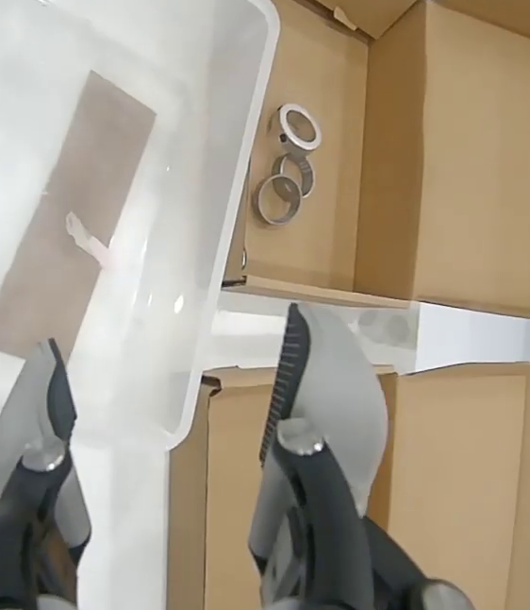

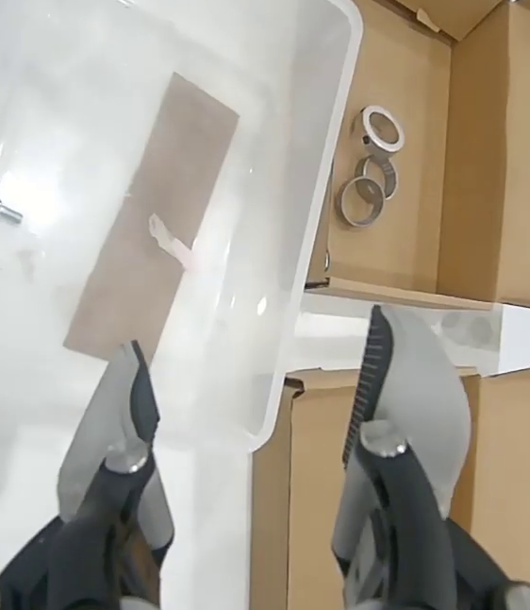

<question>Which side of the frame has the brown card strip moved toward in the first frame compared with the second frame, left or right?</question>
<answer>left</answer>
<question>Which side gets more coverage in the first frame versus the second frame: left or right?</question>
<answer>right</answer>
